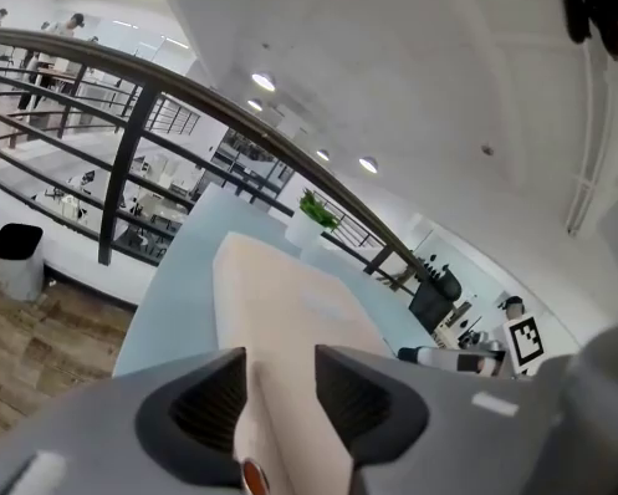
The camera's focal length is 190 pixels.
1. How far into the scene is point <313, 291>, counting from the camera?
~255 millimeters
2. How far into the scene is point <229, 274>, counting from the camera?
~182 millimeters
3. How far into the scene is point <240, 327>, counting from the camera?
~135 millimeters
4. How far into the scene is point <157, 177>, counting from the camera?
~4276 millimeters
